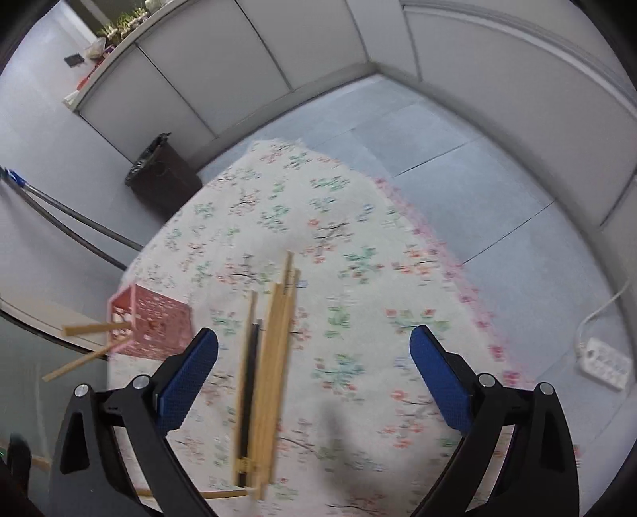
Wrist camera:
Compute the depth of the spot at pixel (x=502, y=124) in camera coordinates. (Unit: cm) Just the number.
42.3
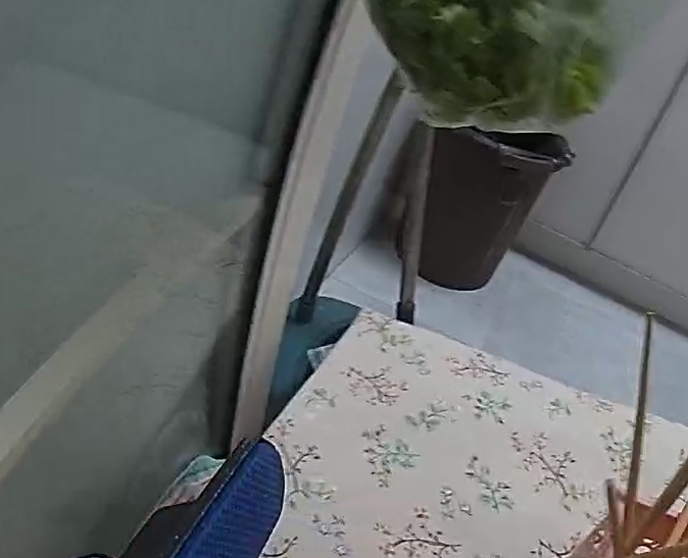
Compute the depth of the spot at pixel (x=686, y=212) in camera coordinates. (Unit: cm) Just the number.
111.6
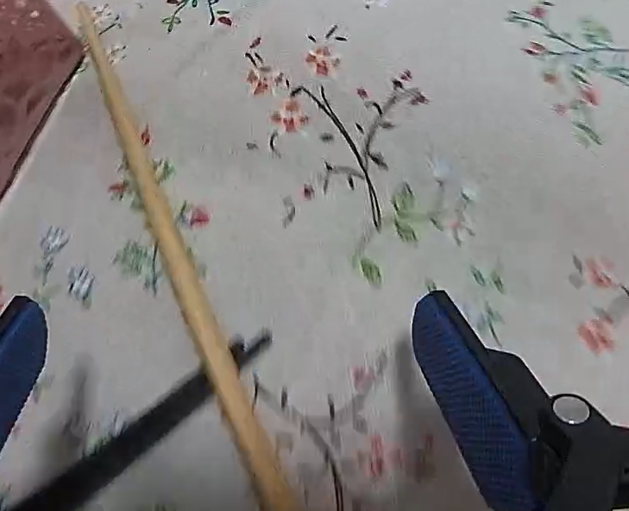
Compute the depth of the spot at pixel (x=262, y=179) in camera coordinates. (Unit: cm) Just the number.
15.6
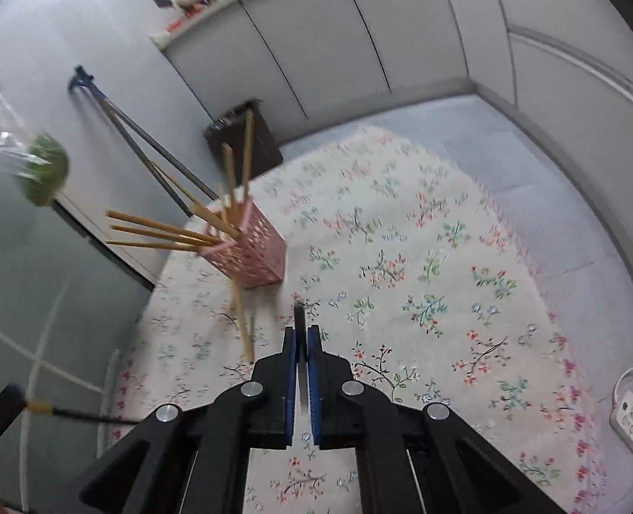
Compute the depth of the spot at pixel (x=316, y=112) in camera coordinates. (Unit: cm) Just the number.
111.8
